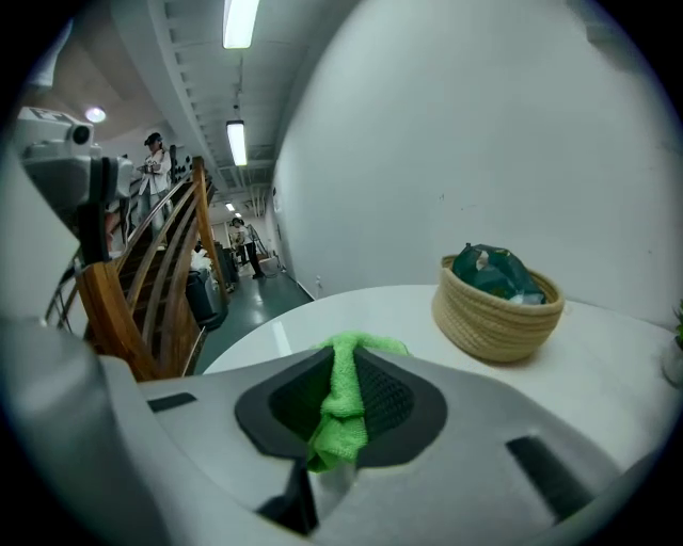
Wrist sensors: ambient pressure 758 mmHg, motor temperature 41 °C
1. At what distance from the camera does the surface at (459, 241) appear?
Roughly 37.7 cm.
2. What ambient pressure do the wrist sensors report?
758 mmHg
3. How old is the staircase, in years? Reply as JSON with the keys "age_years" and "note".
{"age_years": null, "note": "The staircase's age can't be told from a photo."}
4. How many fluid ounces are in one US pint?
One US pint is 16 US fluid ounces.
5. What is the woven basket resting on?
The woven basket is resting on a white table.
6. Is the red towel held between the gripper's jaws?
There is a towel between the gripper's jaws, but it is bright green, not red.
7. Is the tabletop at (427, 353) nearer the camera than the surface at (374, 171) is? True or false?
True.
